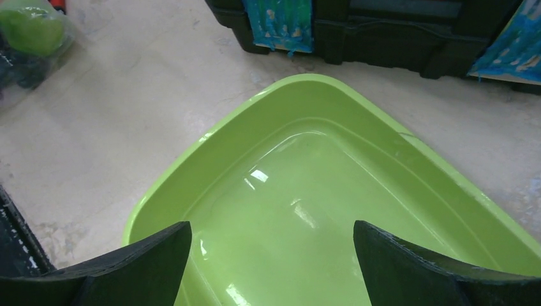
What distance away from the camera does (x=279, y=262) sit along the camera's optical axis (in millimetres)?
305

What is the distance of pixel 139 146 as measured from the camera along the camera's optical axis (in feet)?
1.243

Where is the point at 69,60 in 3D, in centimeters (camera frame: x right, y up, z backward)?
(-33.6, 15.6, -44.6)

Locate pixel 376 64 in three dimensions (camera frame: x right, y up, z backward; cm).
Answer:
(12.9, 11.7, -35.1)

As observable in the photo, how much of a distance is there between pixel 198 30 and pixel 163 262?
1.290 ft

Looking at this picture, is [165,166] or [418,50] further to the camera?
[165,166]

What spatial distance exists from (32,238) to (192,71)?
0.312m

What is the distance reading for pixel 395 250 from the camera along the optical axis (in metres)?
0.094

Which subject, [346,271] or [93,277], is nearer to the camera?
[93,277]

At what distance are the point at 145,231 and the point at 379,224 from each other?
244 mm

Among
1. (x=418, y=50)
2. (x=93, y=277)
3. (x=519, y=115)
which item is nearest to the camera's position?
(x=93, y=277)

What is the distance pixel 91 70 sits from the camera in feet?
1.418

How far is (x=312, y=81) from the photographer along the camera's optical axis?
0.904 feet

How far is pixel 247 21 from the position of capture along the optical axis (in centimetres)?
28.8

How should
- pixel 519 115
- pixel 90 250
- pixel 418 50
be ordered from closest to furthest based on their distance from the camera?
1. pixel 418 50
2. pixel 519 115
3. pixel 90 250

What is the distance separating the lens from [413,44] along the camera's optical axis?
28.2 centimetres

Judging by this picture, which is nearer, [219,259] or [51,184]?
[219,259]

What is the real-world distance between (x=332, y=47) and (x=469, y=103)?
0.576ft

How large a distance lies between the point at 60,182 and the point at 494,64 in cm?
53.0

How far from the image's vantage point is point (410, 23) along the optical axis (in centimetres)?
24.1

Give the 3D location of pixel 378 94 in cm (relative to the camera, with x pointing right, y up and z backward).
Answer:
(12.9, 7.8, -34.4)

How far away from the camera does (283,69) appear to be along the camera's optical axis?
376mm

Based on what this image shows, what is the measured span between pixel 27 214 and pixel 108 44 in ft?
0.915
